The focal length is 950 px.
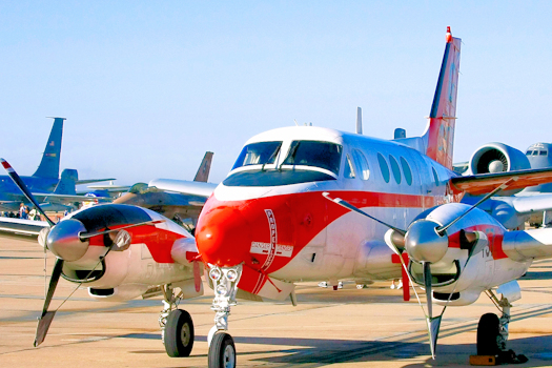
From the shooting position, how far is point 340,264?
12.5 metres

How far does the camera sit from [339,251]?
12.3m

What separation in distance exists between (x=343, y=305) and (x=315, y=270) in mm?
10085

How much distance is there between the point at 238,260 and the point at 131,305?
12538 mm

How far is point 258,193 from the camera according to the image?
1139cm

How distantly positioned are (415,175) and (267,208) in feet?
15.0

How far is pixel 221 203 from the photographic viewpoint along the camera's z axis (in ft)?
37.3

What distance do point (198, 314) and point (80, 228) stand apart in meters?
7.82

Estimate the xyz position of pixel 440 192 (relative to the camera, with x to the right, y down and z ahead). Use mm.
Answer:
(2865, 157, 16395)

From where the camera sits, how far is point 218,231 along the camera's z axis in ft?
35.9

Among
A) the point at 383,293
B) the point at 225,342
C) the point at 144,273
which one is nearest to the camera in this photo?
the point at 225,342

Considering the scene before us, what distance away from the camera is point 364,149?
1343cm

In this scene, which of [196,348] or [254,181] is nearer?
[254,181]

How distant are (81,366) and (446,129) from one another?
10584mm

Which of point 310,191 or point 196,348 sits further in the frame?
point 196,348

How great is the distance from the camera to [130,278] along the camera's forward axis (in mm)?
13404

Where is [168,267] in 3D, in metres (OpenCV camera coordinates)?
(-1.56, 1.22, 13.83)

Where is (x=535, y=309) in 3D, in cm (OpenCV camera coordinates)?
(563, 272, 2026)

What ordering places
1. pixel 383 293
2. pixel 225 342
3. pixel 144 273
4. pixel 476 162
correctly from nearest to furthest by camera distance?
pixel 225 342 < pixel 144 273 < pixel 383 293 < pixel 476 162

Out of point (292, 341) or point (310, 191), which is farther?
point (292, 341)

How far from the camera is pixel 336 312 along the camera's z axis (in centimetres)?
2030

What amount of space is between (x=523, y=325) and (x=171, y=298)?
7.07 meters

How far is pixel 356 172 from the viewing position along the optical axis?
12.9 metres
